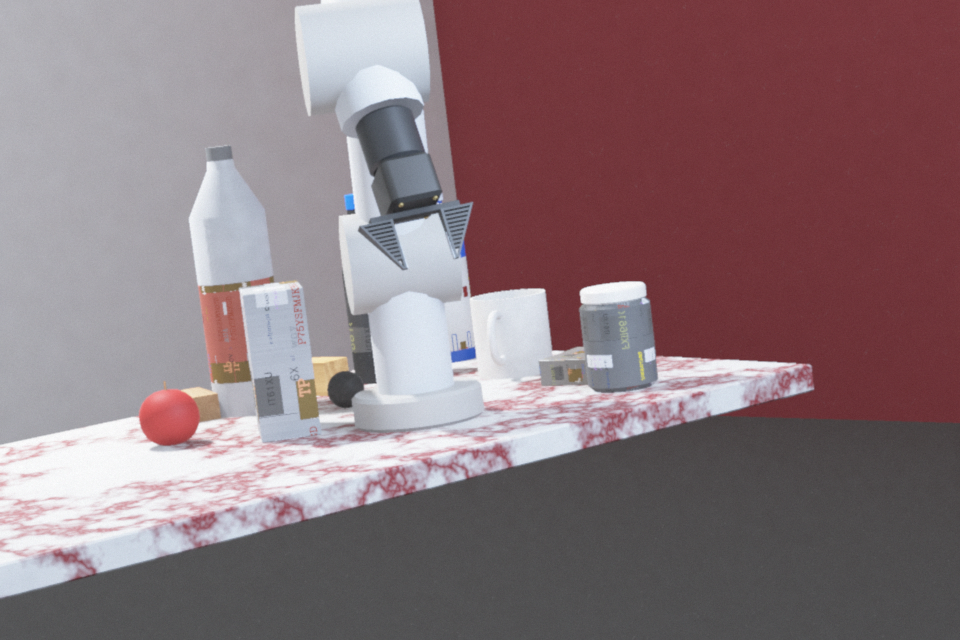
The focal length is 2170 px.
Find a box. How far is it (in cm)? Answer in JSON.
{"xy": [280, 361], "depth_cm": 228.8}
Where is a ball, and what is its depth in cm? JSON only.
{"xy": [344, 388], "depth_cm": 244.7}
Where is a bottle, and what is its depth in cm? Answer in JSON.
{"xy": [228, 269], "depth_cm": 248.0}
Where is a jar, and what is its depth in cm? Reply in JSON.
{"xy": [618, 337], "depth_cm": 233.4}
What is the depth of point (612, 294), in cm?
233.1
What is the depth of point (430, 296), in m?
2.274
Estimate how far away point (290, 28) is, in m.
6.581
